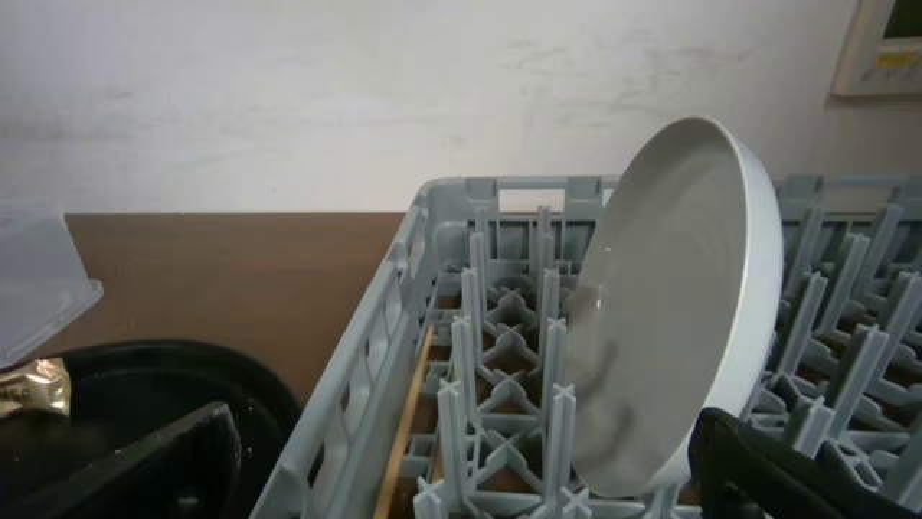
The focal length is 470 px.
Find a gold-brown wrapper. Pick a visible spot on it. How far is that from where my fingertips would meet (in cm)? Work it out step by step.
Where the fingertips would meet: at (455, 429), depth ≈ 9.5 cm
Gold-brown wrapper: at (33, 384), depth ≈ 33.6 cm
Forward = object depth − fingertip depth = 33.6 − 9.5 = 24.1 cm
Right of the fingertips ≈ -30.6 cm
Down from the fingertips ≈ 5.7 cm
Straight-line distance = √(forward² + right² + down²) = √(24.1² + (-30.6)² + 5.7²) = 39.4 cm
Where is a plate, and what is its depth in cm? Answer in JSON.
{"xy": [673, 307], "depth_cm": 23.1}
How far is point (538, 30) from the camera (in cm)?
52.0
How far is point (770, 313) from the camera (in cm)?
14.8
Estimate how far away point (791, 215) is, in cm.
41.9
